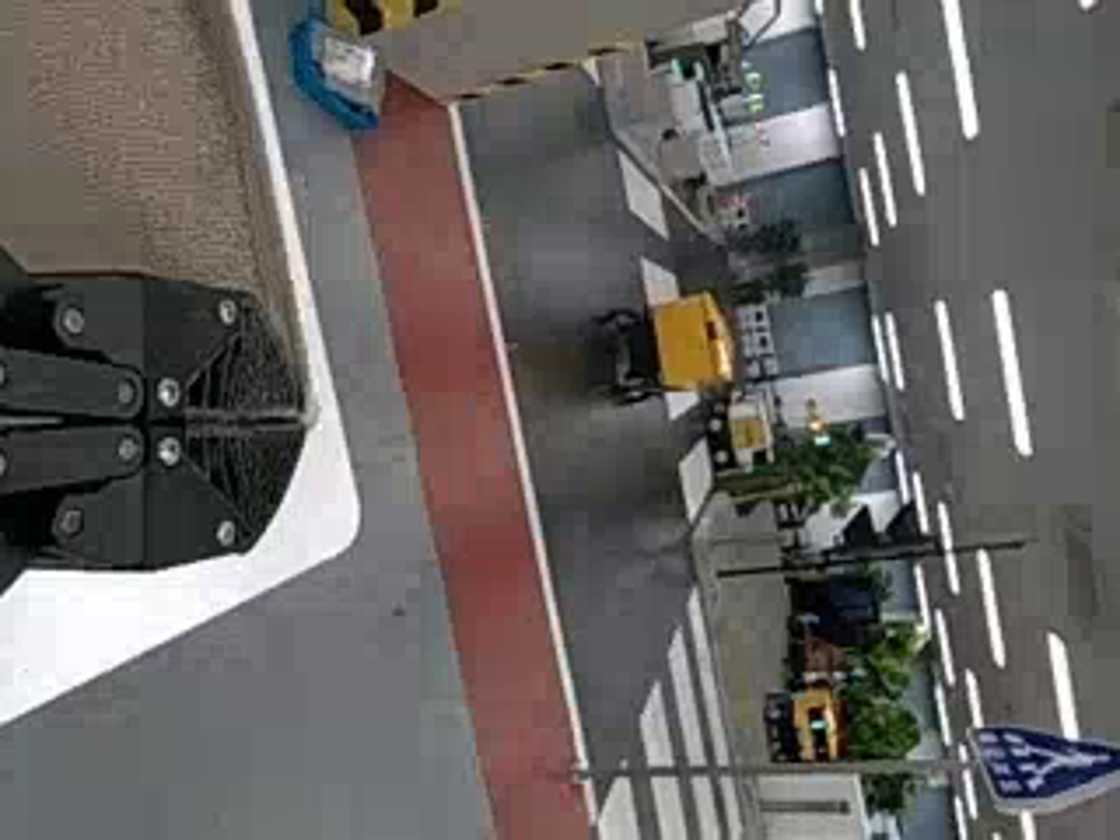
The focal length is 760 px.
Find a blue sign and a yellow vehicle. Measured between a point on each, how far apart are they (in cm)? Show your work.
Blue sign: at (1048, 771), depth ≈ 251.0 cm
Yellow vehicle: at (673, 344), depth ≈ 482.0 cm
Offset across the image ≈ 187.3 cm
Depth offset = 482.0 - 251.0 = 231.0 cm
Distance = √(offset across the image² + depth offset²) = √(187.3² + 231.0²) = 297.4 cm
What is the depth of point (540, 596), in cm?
318.1
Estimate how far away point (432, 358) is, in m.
2.62
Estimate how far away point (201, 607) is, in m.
0.47
